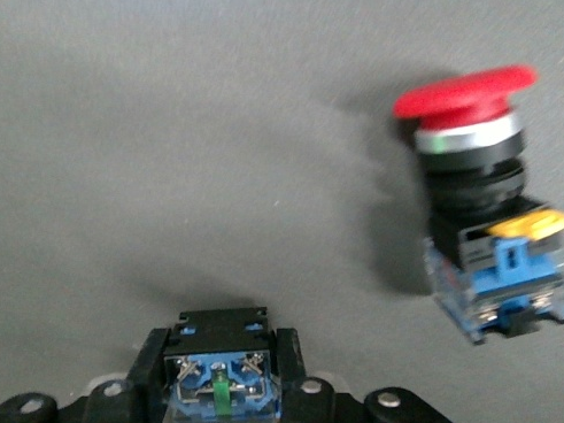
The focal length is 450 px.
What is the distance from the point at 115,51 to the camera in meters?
0.144

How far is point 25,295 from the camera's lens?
0.538 feet

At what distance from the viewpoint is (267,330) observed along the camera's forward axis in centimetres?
15.0

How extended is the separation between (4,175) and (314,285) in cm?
12.0

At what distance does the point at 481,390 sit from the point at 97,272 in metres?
0.158

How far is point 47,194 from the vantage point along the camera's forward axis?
15.5 cm

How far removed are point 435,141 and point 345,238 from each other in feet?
0.167

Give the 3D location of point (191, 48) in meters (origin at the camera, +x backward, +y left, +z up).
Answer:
(-0.145, 0.030, 0.054)

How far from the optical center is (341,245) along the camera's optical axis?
0.542ft

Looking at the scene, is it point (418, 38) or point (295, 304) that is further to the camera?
point (295, 304)

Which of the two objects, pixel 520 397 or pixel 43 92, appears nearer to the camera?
pixel 43 92

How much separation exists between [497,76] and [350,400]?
0.096 meters

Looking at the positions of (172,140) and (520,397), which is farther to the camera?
(520,397)

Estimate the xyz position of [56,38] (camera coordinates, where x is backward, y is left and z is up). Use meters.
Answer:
(-0.142, 0.075, 0.057)

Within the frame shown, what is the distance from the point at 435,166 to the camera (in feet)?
0.437

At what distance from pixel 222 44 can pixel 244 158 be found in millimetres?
38

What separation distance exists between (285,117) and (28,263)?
11.0 centimetres

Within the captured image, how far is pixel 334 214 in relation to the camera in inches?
6.38

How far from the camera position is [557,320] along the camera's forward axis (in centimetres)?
13.6

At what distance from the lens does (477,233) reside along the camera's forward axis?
0.429 ft

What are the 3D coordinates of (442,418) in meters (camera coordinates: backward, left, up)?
(-0.105, -0.037, -0.048)
